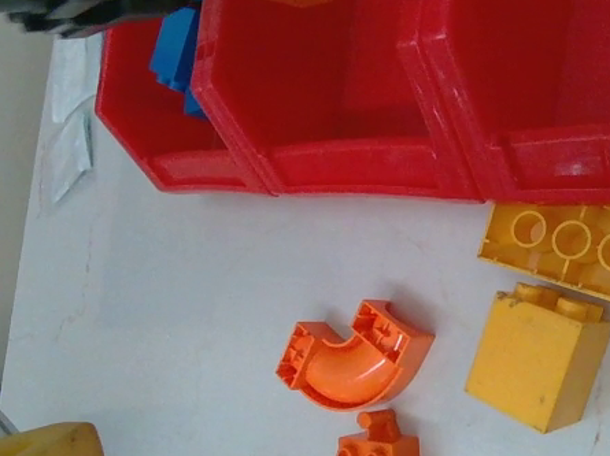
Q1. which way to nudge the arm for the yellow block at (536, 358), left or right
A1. Right.

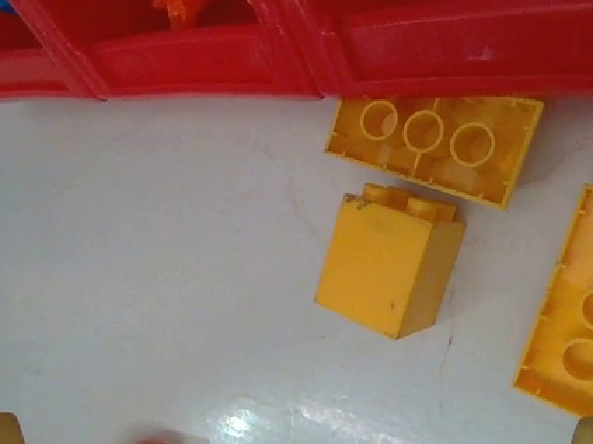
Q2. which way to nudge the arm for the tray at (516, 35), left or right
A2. Right.

